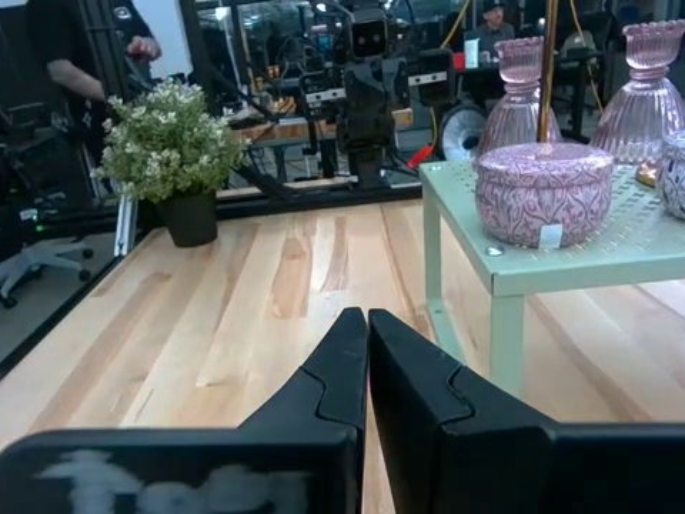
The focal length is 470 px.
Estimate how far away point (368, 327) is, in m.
0.095
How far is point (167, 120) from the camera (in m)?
0.562
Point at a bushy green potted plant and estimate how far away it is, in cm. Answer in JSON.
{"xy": [176, 149], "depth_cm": 57.3}
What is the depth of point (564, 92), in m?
3.435
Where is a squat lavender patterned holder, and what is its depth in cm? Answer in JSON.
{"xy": [543, 187], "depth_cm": 20.5}
